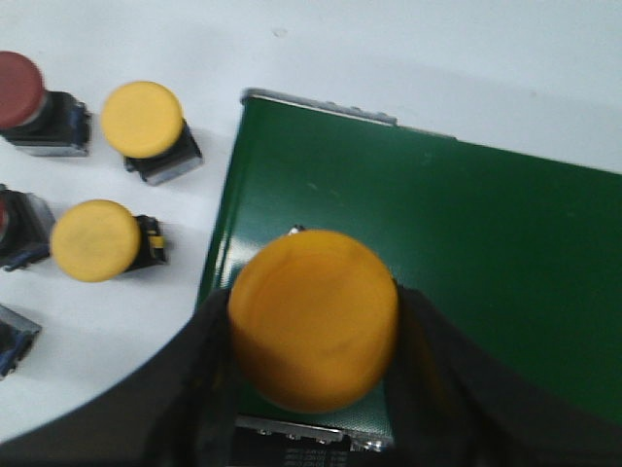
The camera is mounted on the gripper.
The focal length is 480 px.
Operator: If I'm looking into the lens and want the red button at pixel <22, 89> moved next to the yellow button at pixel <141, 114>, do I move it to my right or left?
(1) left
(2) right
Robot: (1)
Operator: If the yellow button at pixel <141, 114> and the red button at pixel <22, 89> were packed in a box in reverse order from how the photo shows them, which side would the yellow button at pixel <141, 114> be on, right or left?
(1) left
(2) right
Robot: (1)
